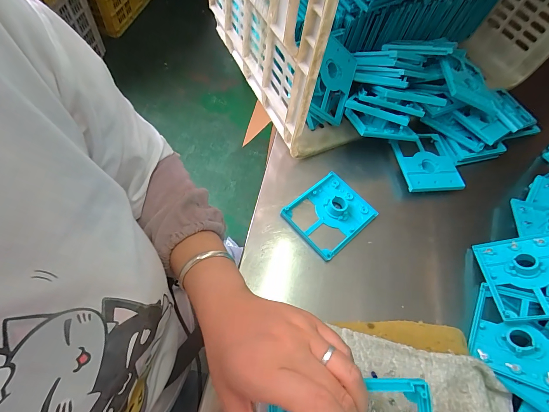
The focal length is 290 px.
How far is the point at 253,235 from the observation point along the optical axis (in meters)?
0.409

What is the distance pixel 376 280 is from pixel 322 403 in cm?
25.9

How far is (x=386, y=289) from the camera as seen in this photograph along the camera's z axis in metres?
0.399

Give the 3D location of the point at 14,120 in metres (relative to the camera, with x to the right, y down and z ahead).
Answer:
(-0.143, -0.047, 0.160)

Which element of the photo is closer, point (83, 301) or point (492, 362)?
point (83, 301)

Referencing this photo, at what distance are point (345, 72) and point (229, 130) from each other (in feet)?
3.399

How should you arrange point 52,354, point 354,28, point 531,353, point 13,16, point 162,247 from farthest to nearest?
point 354,28 > point 531,353 > point 162,247 > point 52,354 > point 13,16

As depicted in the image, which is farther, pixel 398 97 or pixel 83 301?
pixel 398 97

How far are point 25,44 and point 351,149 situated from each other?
0.443 meters

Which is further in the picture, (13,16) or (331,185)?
(331,185)

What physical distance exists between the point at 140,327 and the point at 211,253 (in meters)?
0.084

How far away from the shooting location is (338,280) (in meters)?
0.393

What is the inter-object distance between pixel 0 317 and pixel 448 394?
40.1cm

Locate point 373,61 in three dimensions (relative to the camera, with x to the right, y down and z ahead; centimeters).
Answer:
(16.3, -23.8, 48.2)

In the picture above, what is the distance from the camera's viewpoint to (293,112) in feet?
1.380

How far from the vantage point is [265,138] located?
1378 mm

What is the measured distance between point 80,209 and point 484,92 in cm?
61.2

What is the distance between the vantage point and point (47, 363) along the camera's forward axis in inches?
7.12

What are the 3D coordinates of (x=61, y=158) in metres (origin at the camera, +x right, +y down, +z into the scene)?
(-0.133, -0.030, 0.182)

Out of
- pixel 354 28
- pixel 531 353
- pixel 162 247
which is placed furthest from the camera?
pixel 354 28

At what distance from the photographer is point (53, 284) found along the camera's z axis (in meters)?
0.183

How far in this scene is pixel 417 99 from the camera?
43.5 centimetres

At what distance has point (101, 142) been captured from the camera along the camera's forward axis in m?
0.233
